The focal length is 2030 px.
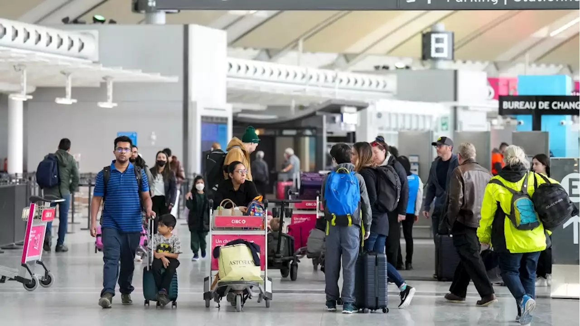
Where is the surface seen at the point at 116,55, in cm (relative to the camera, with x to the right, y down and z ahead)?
(-389, -242, 4541)

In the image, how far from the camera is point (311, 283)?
2098cm

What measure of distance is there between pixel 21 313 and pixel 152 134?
2887 centimetres

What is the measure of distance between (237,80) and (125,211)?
36216 millimetres

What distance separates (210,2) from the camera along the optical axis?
1574 cm

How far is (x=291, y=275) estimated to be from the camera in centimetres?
2142

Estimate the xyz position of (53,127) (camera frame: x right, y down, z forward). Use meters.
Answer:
(-5.40, -0.82, 46.34)

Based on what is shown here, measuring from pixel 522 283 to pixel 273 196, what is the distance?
4244 cm

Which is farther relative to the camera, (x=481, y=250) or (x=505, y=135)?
(x=505, y=135)

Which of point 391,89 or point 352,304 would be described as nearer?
point 352,304

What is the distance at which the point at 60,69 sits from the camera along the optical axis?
3778 cm

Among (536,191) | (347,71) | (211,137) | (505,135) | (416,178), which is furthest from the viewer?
(347,71)

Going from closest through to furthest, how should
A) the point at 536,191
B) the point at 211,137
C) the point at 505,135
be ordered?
the point at 536,191
the point at 505,135
the point at 211,137

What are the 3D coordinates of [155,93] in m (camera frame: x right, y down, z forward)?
(-3.05, -1.59, 45.97)

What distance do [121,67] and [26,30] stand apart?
507 cm

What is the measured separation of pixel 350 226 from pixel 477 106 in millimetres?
57376

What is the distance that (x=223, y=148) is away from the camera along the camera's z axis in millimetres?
47344

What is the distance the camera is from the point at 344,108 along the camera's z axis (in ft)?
162

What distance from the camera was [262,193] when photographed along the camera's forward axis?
50969mm

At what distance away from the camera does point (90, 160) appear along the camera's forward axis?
151 feet

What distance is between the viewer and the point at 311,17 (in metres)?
73.4

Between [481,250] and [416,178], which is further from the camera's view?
[416,178]

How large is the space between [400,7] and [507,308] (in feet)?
10.8
